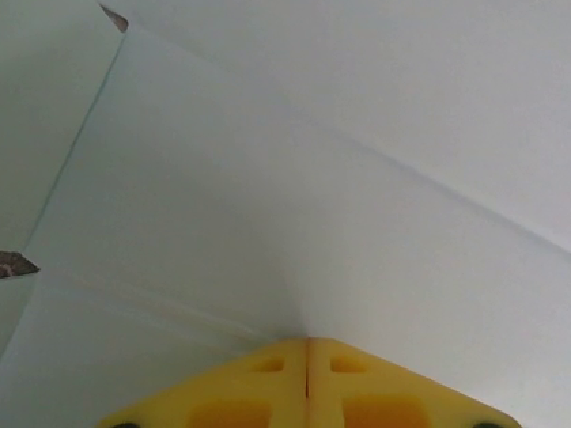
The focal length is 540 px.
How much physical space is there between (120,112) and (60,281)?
0.093 feet

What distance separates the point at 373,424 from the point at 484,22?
0.076 m

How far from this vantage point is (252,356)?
0.084 m

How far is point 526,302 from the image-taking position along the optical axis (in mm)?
112

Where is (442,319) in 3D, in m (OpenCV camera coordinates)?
(0.031, 0.021, 0.106)

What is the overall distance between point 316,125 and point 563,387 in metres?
0.081

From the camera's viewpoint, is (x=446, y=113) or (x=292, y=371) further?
(x=446, y=113)

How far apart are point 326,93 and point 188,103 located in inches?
0.96

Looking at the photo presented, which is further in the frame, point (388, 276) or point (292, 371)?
point (388, 276)

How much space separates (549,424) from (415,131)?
2.85 inches

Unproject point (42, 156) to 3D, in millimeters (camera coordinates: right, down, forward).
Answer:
(-36, -9, 79)

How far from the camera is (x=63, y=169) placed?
8.3 cm

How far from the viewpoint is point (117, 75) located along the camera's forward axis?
0.271ft

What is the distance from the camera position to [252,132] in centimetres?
9.0

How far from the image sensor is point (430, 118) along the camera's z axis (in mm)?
100

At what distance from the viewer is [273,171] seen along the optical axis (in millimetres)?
92

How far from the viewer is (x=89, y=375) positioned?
0.089 meters

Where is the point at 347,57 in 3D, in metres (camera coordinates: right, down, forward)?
(0.011, -0.028, 0.093)

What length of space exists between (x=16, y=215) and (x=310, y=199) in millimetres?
47

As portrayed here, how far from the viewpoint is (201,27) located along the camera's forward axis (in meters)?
0.085

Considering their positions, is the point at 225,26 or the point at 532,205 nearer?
the point at 225,26
